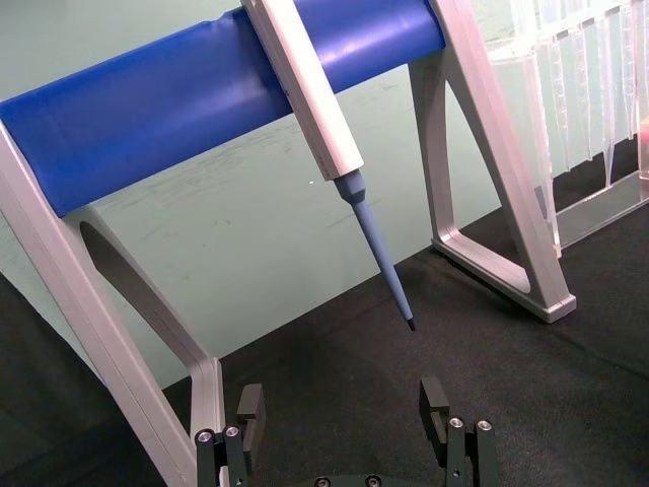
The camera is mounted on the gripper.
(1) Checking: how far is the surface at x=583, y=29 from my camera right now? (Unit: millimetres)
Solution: 333 millimeters
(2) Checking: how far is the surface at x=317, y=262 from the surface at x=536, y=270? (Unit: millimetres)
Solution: 487 millimeters
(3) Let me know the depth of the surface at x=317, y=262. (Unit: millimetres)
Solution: 742 millimeters
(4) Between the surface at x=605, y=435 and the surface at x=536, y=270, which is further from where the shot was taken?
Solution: the surface at x=536, y=270
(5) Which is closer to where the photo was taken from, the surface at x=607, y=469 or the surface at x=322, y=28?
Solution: the surface at x=607, y=469
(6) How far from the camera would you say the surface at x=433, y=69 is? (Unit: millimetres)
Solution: 303 millimeters
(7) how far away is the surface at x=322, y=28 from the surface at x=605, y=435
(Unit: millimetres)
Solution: 282 millimeters
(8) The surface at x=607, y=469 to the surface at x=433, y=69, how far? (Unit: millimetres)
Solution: 273 millimeters
